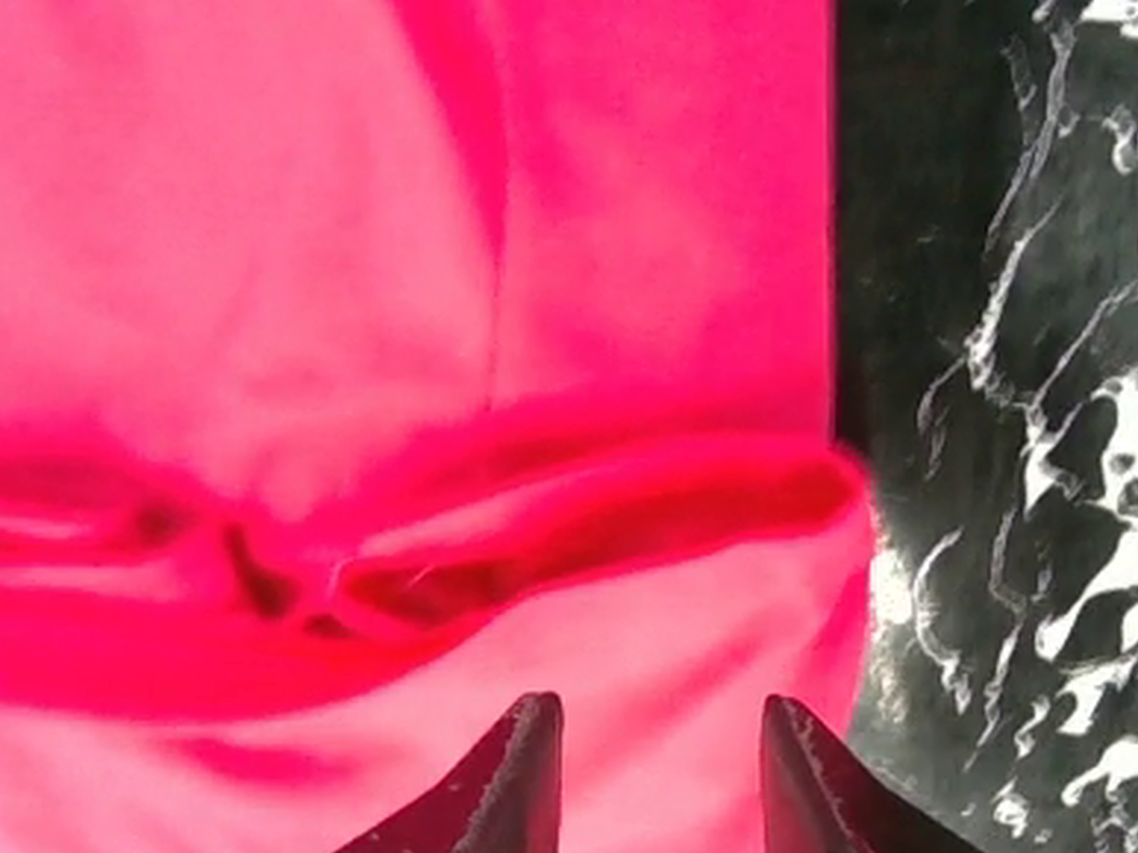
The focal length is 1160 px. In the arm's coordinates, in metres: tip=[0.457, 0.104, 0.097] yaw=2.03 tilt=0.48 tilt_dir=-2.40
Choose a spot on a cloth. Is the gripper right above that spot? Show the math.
Cloth: at (289, 254)
Where the gripper would land: (708, 547)
Offset right in the image: about -0.077 m
Offset up in the image: about 0.048 m
Image right, in the arm's axes = (cos(yaw), sin(yaw)) = (cos(2.03), sin(2.03)) = (-0.443, 0.896)
Image up, in the arm's axes = (-sin(yaw), cos(yaw)) = (-0.896, -0.443)
Move = offset right * image right + offset up * image up = -0.077 * (-0.443, 0.896) + 0.048 * (-0.896, -0.443) = (-0.009, -0.090) m
New position = tip + move = (0.457, 0.104) + (-0.009, -0.090) = (0.448, 0.014) m
Distance to move = sqrt((-0.009)^2 + (-0.090)^2) = 0.090 m
Lined up (within 0.02 m)? 0.090 >= 0.02, so no
